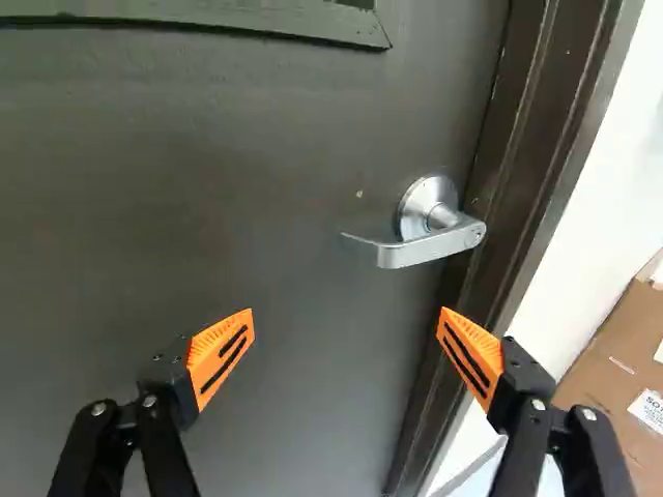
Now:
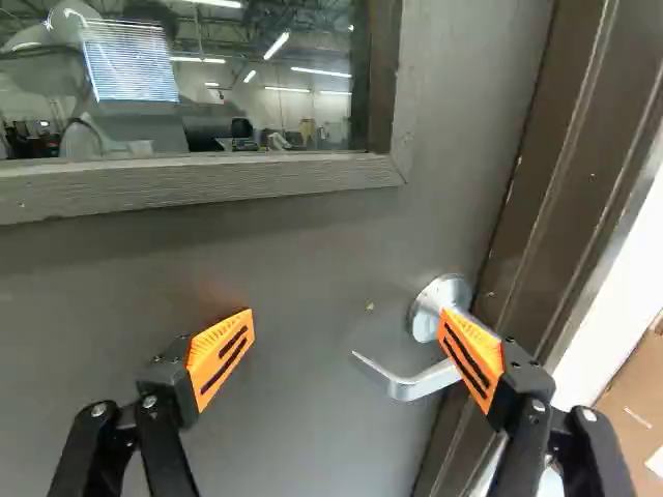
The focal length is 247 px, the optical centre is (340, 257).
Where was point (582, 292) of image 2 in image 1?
[561, 177]
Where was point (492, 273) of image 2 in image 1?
[477, 179]
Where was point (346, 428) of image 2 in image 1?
[337, 332]
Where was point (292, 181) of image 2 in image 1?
[275, 17]
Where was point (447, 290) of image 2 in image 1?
[433, 187]
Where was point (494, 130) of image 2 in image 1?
[477, 14]
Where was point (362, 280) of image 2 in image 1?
[348, 161]
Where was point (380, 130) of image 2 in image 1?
out of view
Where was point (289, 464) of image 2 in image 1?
[283, 362]
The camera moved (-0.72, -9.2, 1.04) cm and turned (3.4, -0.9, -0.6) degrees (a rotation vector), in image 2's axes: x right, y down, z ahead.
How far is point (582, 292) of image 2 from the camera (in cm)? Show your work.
Same point in image 1: (561, 177)
Lens distortion: small
Without the rotation = (561, 177) rotated by (-3.4, 0.9, 0.6) degrees = (565, 194)
Disparity in y = 194 - 292 = -98 px
Pixels from centre = 194 - 257 = -63 px
Depth = (focal length × move down - pixels from centre × move ahead) / disparity = (247 × (-9.2) - (-63) × 1.04) / (-98) = (-2272.4 - (-65.52)) / (-98) = -2206.88 / (-98) = 22.5 cm
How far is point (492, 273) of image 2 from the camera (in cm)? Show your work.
Same point in image 1: (477, 179)
Lens distortion: small
Without the rotation = (477, 179) rotated by (-3.4, 0.9, 0.6) degrees = (481, 196)
Disparity in y = 196 - 273 = -77 px
Pixels from centre = 196 - 257 = -61 px
Depth = (focal length × move down - pixels from centre × move ahead) / disparity = (247 × (-9.2) - (-61) × 1.04) / (-77) = (-2272.4 - (-63.44)) / (-77) = -2208.96 / (-77) = 28.7 cm
